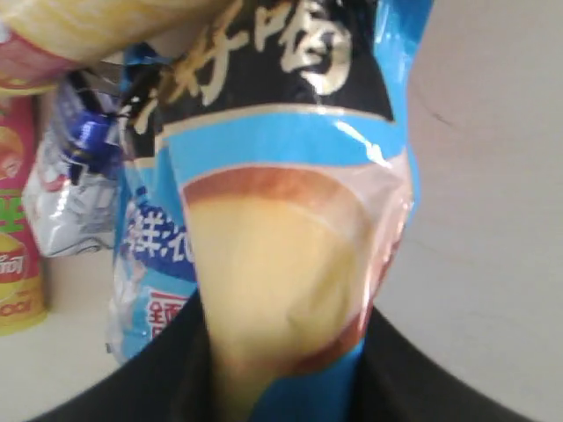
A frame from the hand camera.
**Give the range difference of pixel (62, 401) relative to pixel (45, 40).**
about 0.186 m

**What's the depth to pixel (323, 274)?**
about 0.072 m

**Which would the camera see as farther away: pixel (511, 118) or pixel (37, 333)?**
pixel (37, 333)

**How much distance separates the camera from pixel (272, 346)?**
about 0.072 m

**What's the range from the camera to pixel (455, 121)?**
about 0.131 m

